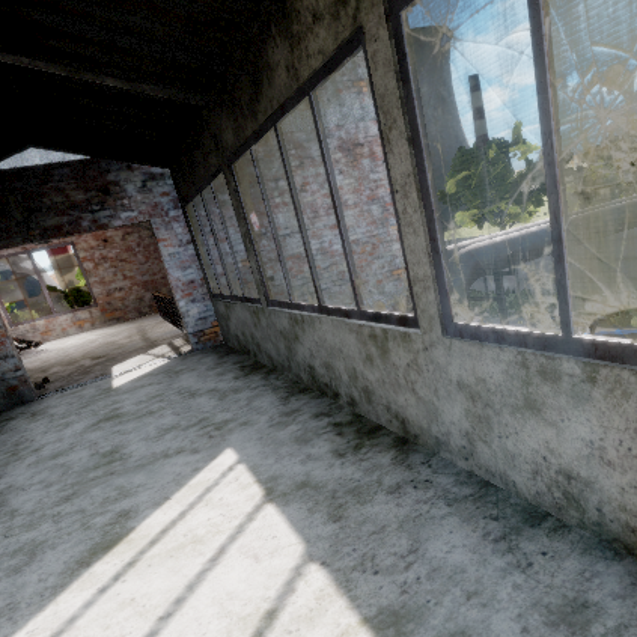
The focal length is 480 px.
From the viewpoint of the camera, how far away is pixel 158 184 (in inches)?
324

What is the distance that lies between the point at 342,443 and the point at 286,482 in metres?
0.54

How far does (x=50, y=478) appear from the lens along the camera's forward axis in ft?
13.9

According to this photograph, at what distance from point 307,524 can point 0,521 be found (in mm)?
2512

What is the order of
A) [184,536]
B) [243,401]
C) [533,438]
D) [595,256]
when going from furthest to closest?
[595,256] → [243,401] → [184,536] → [533,438]

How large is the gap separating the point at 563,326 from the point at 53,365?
11.4m

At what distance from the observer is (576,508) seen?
6.23 ft

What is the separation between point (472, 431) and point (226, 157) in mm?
3855

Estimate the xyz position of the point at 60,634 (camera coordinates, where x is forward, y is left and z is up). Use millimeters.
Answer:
(2194, 1164, -1451)

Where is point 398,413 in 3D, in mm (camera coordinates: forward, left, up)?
(3227, -560, -663)

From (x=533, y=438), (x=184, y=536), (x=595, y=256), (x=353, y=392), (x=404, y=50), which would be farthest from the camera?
(x=595, y=256)

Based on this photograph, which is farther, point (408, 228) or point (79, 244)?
point (79, 244)

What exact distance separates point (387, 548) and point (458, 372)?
37.4 inches

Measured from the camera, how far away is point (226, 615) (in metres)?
2.01

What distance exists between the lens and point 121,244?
58.0 feet

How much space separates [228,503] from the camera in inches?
117

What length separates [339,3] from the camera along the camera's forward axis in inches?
101

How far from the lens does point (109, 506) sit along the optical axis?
339 cm

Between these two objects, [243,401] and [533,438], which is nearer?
[533,438]

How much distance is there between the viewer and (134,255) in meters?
17.8

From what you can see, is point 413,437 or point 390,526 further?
point 413,437

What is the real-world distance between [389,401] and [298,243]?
6.20 metres

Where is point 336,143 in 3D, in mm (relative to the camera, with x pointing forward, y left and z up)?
(9306, -398, 3150)
